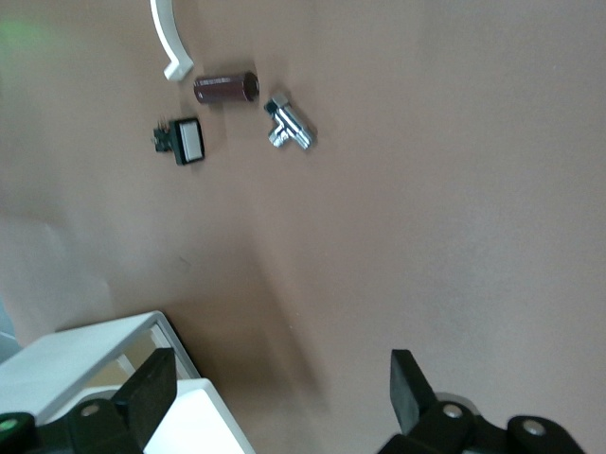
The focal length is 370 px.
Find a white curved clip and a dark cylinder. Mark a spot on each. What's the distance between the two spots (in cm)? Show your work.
White curved clip: at (182, 63), depth ~ 38.2 cm
Dark cylinder: at (239, 87), depth ~ 36.0 cm
Gap in the image plane ~ 7.2 cm
Depth gap = 38.2 - 36.0 = 2.2 cm
Total distance = sqrt(gap in the image plane**2 + depth gap**2) = sqrt(7.2**2 + 2.2**2) = 7.5 cm
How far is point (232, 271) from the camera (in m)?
0.49
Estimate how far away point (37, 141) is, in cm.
53.7
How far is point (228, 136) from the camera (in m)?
0.41
